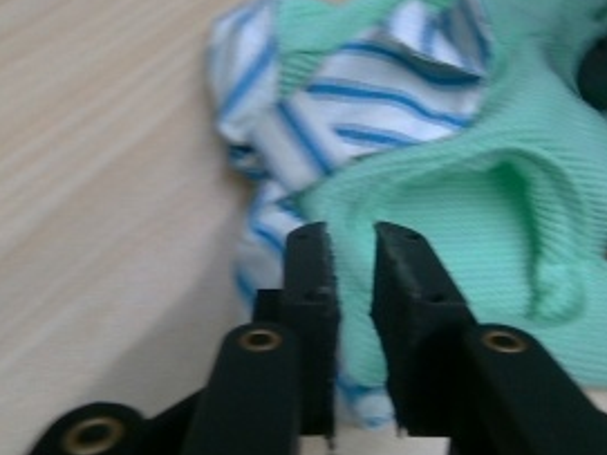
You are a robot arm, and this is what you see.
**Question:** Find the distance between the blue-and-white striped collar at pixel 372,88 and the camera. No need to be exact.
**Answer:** It's about 13 centimetres away.

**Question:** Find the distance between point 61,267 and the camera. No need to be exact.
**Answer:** It's about 14 centimetres away.

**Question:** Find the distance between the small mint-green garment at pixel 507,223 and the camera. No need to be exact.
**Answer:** It's about 15 centimetres away.

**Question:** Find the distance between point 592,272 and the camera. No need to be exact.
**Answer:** It's about 15 centimetres away.

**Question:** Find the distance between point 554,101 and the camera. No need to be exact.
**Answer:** It's about 15 centimetres away.

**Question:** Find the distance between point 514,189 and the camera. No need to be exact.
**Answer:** It's about 15 centimetres away.

